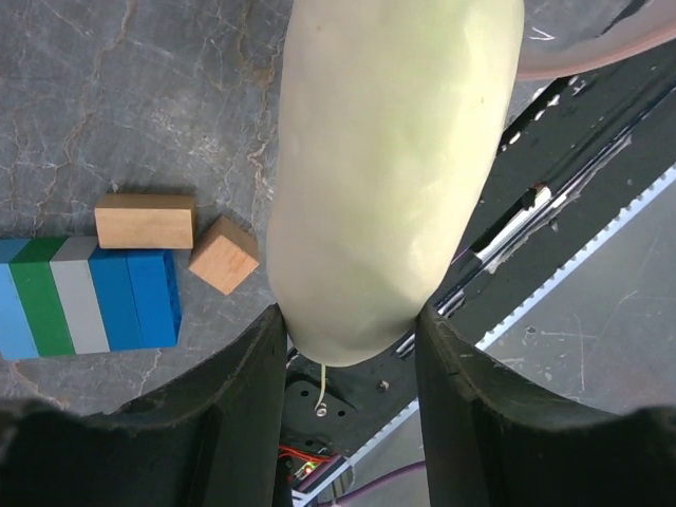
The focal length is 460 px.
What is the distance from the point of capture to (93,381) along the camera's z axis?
325mm

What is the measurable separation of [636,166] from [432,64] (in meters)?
0.304

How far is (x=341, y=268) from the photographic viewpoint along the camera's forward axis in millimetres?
117

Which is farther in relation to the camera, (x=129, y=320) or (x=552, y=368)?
(x=552, y=368)

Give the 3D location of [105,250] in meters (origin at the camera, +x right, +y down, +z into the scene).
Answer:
(-0.130, -0.001, 0.261)

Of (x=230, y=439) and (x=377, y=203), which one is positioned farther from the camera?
(x=377, y=203)

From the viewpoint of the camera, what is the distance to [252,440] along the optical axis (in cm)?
9.3

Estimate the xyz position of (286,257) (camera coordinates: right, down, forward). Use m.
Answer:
(-0.014, 0.001, 0.125)

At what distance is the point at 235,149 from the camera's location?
269mm

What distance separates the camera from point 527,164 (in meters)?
0.306

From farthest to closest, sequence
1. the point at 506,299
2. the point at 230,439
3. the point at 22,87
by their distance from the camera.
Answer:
the point at 506,299 > the point at 22,87 > the point at 230,439

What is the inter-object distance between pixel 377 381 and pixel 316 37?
1.023 ft

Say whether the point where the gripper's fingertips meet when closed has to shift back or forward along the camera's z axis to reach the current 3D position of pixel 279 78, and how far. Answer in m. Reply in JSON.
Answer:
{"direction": "forward", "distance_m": 0.106}

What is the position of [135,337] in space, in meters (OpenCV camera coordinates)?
(-0.121, 0.050, 0.278)

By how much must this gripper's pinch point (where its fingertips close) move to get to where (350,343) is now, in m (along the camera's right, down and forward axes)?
(-0.001, 0.007, -0.019)

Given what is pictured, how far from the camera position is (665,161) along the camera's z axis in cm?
32.3

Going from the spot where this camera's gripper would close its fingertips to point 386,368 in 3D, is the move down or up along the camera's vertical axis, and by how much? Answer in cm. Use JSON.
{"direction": "down", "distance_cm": 7.2}

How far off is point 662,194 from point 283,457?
36.6 cm

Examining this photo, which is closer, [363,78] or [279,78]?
[363,78]

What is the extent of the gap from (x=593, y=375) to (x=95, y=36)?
0.462m

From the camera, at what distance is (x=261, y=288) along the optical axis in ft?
1.035

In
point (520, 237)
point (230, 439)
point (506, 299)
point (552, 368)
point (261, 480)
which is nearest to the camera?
point (230, 439)

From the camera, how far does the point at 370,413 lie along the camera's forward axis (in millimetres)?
383

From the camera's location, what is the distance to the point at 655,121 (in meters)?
0.306

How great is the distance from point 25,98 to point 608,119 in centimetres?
35.0

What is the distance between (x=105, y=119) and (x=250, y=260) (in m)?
0.108

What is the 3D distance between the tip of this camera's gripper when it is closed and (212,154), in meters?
0.161
